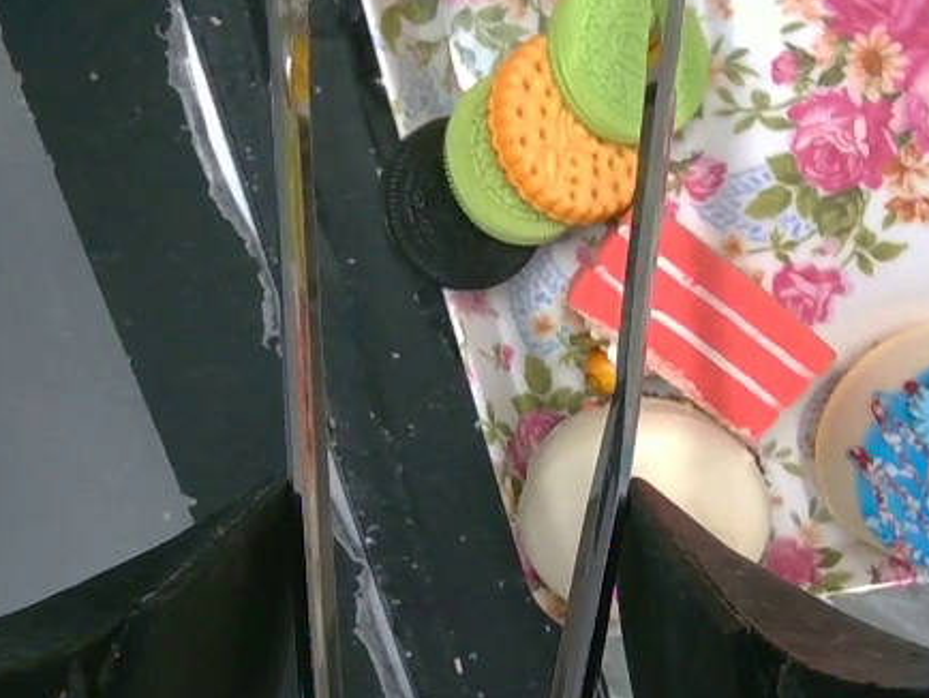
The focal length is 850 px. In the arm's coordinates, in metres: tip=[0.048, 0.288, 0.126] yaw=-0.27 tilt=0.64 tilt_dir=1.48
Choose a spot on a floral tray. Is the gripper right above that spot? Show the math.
Floral tray: pixel (921, 146)
Spot straight below the gripper: (523, 360)
Gap right in the picture ≈ 0.107 m
Gap up in the picture ≈ 0.062 m
Picture right, in the arm's axes = (cos(yaw), sin(yaw)) = (cos(-0.27), sin(-0.27)) = (0.964, -0.267)
Picture up, in the arm's axes = (-sin(yaw), cos(yaw)) = (0.267, 0.964)
Move = gap right × picture right + gap up × picture up = 0.107 × (0.964, -0.267) + 0.062 × (0.267, 0.964) = (0.120, 0.031) m
Target = tip + move = (0.048, 0.288) + (0.120, 0.031) = (0.168, 0.319) m
Length of the move = √(0.120² + 0.031²) = 0.124 m
Lined up (within 0.02 m)? 0.124 ≥ 0.02, so no
